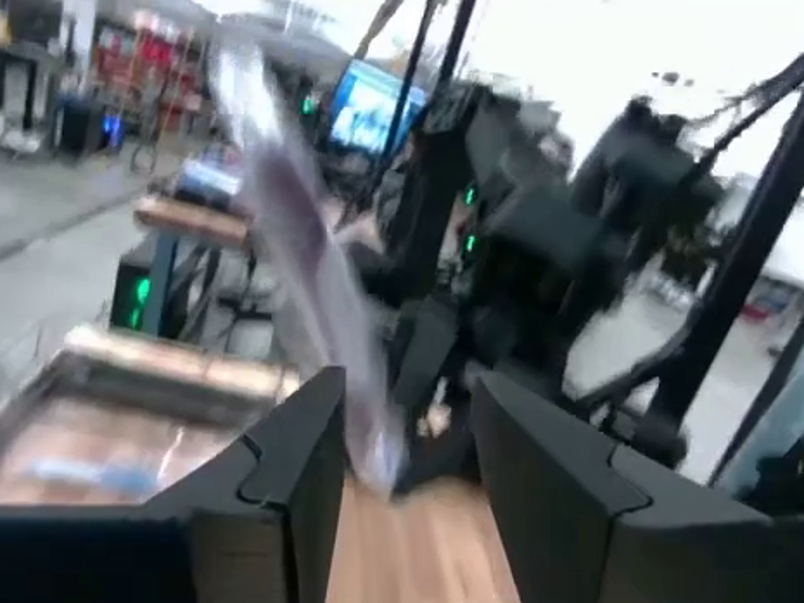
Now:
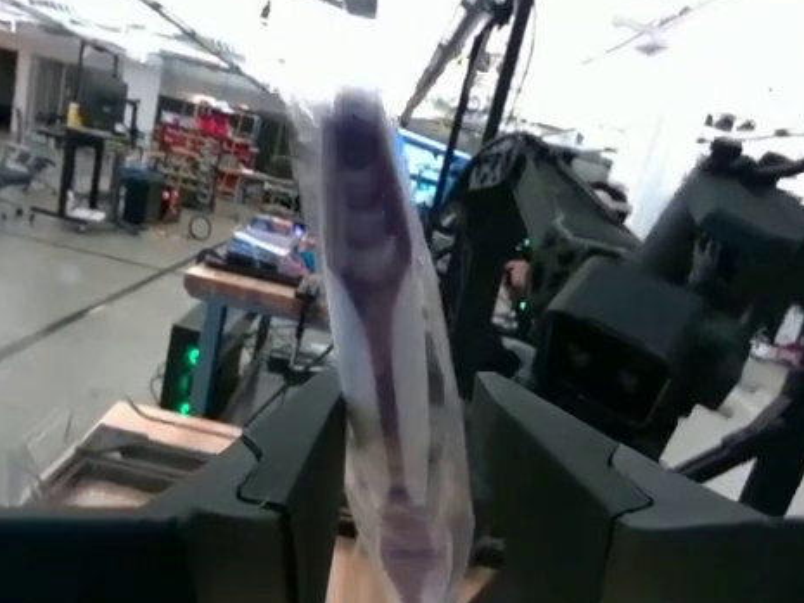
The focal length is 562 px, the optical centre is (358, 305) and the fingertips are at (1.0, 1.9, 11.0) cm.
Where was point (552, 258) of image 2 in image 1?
[495, 195]
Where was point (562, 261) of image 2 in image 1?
[502, 197]
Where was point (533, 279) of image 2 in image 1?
[478, 213]
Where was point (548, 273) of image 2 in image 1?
[490, 208]
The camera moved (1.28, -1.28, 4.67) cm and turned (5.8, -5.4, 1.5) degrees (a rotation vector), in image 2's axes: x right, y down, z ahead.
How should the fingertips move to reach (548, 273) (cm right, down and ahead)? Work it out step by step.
Match in image 1: (490, 208)
Lens distortion: small, but the shift is too small to rely on once the turn is undone
Depth by eye: about 32.7 cm
Right of the camera = (x - centre x) * depth / focal length = (548 - 358) * 32.7 / 562 = 11.1 cm
Down from the camera = (y - centre y) * depth / focal length = (273 - 305) * 32.7 / 562 = -1.9 cm
From the fingertips = (right, down, depth) - fingertips = (11.1, -1.9, 32.7) - (1.0, 1.9, 11.0) = (10.1, -3.8, 21.7) cm
If I closed now, would that point be between the fingertips? no
